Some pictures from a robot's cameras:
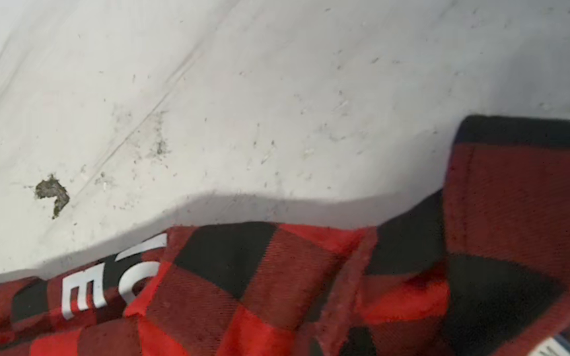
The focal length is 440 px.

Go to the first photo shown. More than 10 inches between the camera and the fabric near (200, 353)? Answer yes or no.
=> No
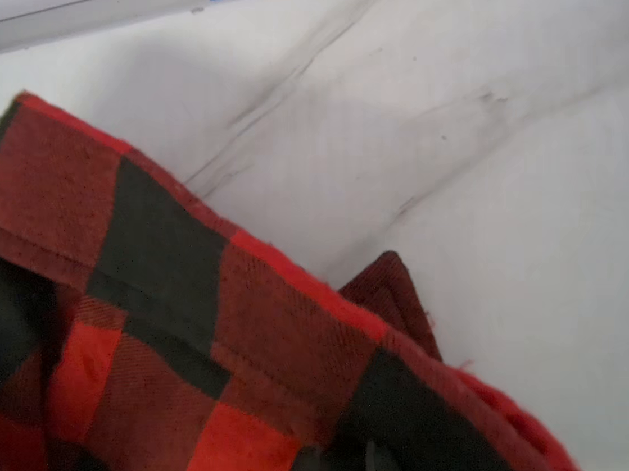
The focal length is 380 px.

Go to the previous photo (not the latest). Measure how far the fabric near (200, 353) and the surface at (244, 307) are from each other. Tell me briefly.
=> Approximately 1.0 inches.
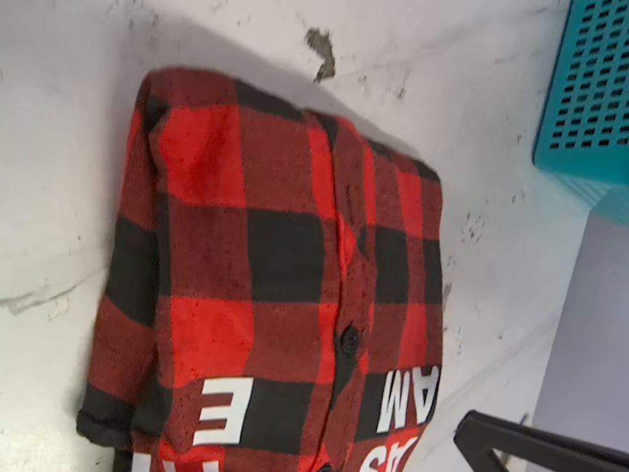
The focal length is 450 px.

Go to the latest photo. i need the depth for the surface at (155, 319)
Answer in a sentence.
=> I'd say 6.9 inches.
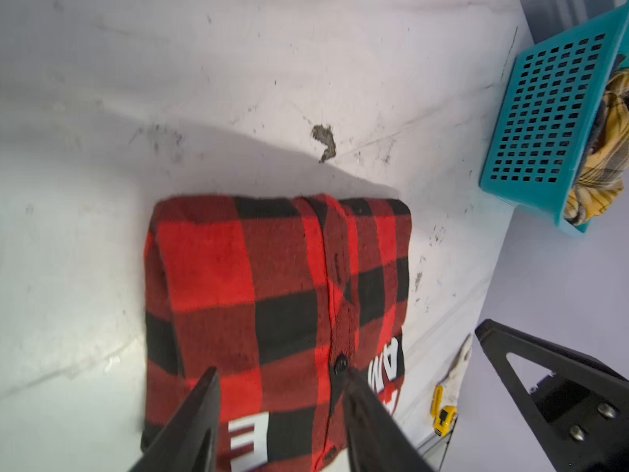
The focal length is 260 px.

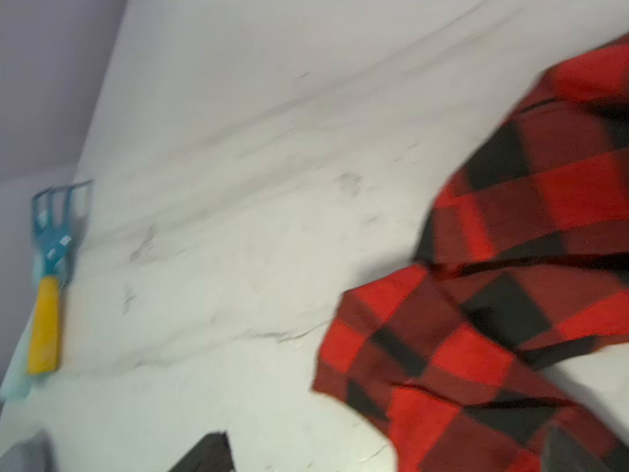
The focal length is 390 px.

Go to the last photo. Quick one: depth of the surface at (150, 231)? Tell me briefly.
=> Approximately 17.4 inches.
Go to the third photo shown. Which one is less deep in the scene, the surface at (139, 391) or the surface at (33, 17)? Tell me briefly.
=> The surface at (33, 17), I think.
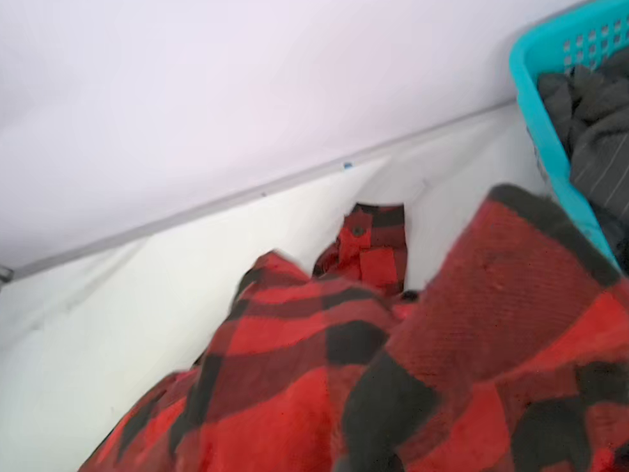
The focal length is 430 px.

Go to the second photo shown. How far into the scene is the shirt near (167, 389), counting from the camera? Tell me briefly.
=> Approximately 4.3 inches.
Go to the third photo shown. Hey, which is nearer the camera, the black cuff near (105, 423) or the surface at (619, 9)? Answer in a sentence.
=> The black cuff near (105, 423) sits closer.
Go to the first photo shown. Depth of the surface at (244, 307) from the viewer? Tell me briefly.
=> About 7.6 inches.
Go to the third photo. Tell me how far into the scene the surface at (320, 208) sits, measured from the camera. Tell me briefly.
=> Around 8.9 inches.
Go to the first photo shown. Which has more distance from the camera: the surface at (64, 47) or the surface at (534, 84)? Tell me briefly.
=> The surface at (64, 47), I'd say.
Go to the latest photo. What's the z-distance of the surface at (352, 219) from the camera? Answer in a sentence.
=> Its depth is about 18.9 inches.
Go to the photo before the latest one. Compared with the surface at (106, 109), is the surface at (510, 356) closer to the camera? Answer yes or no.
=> Yes
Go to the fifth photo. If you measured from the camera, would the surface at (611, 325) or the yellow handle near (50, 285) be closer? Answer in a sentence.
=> I'd say the surface at (611, 325).
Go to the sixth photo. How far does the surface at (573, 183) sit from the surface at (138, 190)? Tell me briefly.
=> Somewhere around 21.1 inches.
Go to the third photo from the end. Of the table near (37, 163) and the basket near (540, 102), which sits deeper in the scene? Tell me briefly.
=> the basket
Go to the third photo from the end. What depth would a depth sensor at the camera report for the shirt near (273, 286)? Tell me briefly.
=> Maybe 6.0 inches.
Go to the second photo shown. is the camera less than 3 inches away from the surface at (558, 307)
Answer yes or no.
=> No
